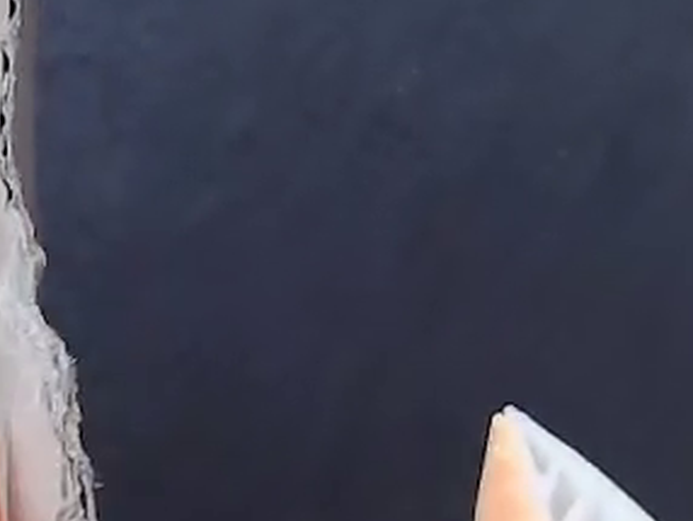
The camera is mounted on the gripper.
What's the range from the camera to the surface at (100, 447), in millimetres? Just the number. 294
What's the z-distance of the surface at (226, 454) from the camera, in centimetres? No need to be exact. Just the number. 29
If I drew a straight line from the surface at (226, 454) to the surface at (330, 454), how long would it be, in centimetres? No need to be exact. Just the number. 2
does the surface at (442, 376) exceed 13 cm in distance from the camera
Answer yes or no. yes
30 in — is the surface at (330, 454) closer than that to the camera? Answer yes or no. yes
